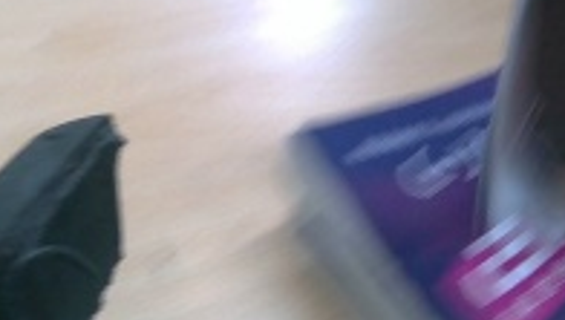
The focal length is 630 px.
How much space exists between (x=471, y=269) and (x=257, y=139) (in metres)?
0.10

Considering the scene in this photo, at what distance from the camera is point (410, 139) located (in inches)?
7.70

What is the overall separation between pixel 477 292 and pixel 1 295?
0.447ft

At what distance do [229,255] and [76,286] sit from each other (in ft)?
0.42

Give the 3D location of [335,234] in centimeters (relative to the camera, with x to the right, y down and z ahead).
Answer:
(1.6, 2.2, 19.0)

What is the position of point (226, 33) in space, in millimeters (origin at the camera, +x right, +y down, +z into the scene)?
(-25, -57, 275)

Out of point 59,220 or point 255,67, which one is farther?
point 255,67

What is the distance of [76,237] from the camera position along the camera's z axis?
0.08 meters

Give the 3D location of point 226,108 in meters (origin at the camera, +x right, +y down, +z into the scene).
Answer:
(-0.022, -0.021, 0.246)

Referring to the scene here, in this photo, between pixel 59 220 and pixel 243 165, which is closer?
pixel 59 220

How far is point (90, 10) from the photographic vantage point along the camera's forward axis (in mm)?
274

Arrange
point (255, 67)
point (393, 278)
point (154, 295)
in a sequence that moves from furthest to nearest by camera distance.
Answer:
point (255, 67)
point (154, 295)
point (393, 278)

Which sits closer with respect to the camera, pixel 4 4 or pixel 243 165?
pixel 243 165

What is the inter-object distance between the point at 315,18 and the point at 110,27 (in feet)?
0.30

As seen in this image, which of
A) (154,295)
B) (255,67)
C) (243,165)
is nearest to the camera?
(154,295)

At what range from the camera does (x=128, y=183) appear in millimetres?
217

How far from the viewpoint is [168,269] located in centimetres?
19.8

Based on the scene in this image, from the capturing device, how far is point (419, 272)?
0.17 meters

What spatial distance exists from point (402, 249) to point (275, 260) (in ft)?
0.15

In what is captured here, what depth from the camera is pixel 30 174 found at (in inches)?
2.98

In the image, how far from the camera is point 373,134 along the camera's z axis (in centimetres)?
19.3

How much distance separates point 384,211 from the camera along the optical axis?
0.18 metres
